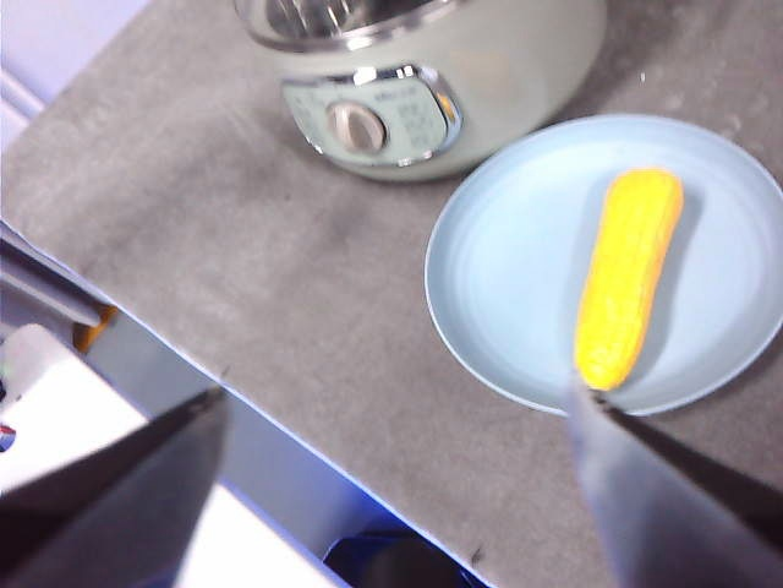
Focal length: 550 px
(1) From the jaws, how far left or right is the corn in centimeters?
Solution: Right: 11.9 cm.
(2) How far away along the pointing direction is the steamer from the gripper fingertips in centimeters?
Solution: Around 23.6 cm.
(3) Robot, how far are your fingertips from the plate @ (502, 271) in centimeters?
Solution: Around 23.4 cm.
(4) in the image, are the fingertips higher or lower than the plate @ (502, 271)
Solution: Lower.
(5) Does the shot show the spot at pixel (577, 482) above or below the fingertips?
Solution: Below.
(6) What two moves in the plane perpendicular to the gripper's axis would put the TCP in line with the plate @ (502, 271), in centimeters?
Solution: Right: 6.6 cm, then down: 4.4 cm.
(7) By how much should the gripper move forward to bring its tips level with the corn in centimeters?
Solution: Around 15.4 cm.
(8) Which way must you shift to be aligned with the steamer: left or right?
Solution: Right.
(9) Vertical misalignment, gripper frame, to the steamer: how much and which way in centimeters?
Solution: Up: 8.0 cm.
